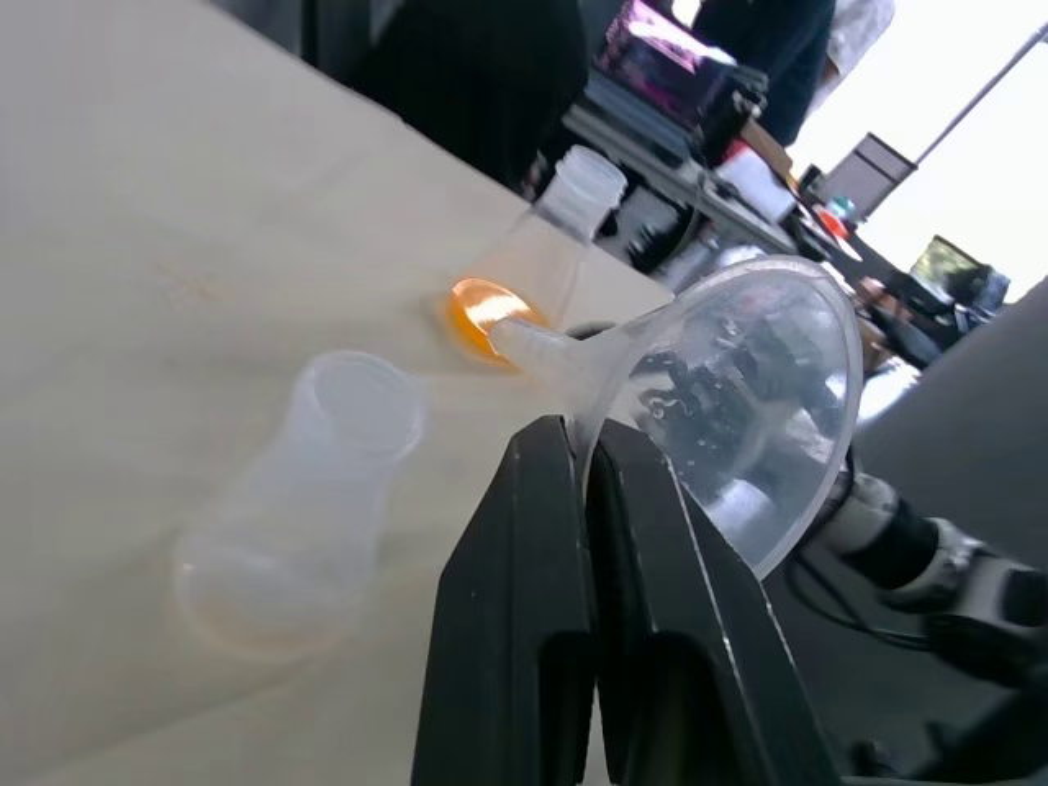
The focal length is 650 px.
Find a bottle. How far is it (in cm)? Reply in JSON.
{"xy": [526, 279], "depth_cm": 43.2}
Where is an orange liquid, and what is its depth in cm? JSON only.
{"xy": [478, 302], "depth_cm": 43.5}
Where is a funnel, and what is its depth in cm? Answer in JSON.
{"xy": [714, 400], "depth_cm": 13.9}
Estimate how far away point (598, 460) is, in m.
0.08
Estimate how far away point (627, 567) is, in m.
0.06
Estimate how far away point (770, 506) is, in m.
0.14
